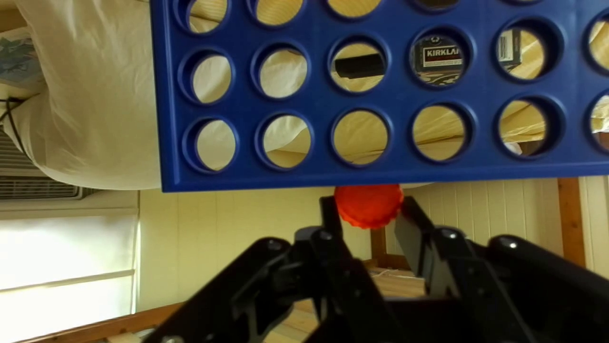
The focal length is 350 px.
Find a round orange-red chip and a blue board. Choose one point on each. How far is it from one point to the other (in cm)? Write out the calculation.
Round orange-red chip: pixel (368, 204), depth ≈ 15.7 cm
Blue board: pixel (565, 92), depth ≈ 14.2 cm
Difference across the image ≈ 9.0 cm
Depth difference = 15.7 - 14.2 = 1.5 cm
Distance = √(difference across the image² + depth difference²) = √(9.0² + 1.5²) = 9.1 cm
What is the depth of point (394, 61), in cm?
15.1
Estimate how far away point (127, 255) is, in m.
1.24
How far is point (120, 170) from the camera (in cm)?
51.6
